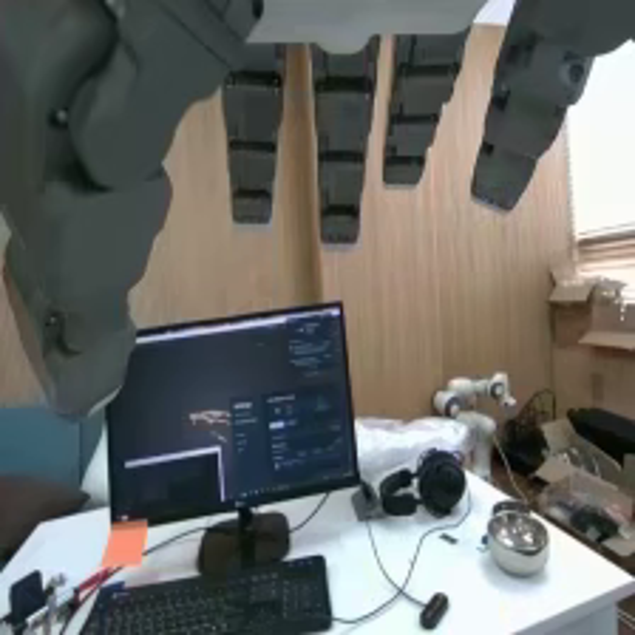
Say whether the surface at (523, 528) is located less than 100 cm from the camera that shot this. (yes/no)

yes

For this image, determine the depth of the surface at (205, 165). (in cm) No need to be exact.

The camera is 252 cm from the surface at (205, 165).

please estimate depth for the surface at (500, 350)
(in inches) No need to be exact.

About 123 in.

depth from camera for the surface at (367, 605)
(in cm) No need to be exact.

70 cm from the camera.

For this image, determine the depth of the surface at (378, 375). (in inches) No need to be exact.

I'd say 105 in.

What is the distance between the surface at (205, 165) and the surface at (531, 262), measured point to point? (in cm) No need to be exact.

265 cm or so.

